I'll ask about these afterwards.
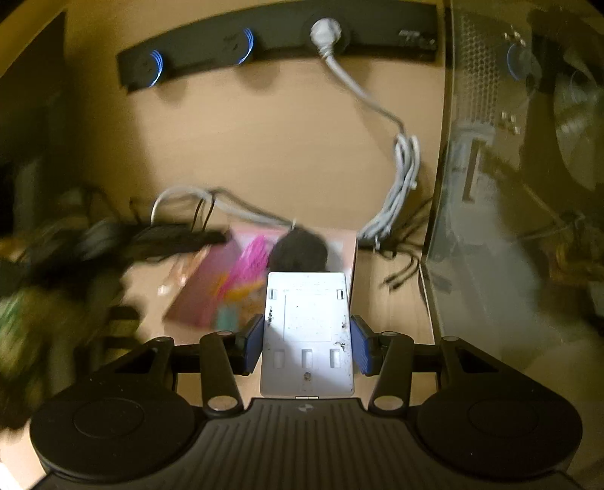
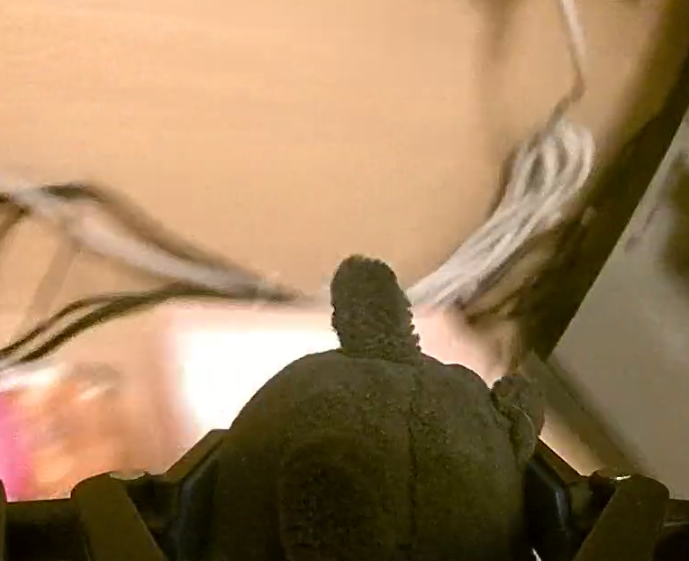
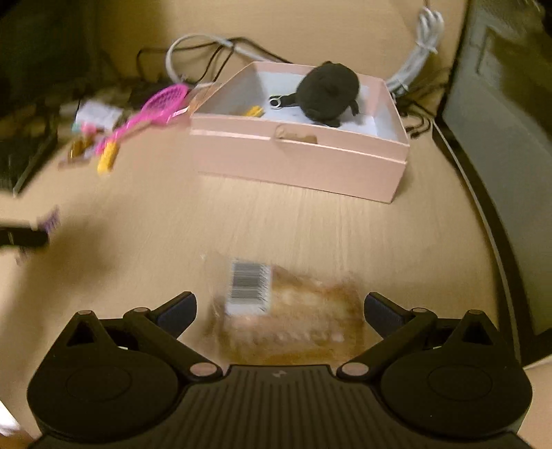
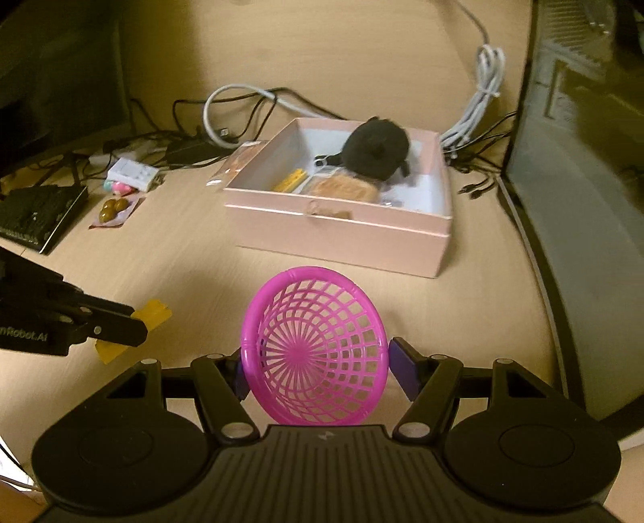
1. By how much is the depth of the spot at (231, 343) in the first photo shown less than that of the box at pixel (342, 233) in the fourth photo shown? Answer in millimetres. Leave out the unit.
147
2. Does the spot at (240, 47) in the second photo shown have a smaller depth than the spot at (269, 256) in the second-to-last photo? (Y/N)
N
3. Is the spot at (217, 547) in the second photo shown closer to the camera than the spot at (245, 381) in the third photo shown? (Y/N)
N
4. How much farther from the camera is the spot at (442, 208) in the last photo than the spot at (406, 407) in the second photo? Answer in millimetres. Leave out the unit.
137
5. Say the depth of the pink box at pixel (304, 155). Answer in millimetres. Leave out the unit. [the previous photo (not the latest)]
209
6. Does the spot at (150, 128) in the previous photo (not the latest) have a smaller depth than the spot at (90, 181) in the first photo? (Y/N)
Y
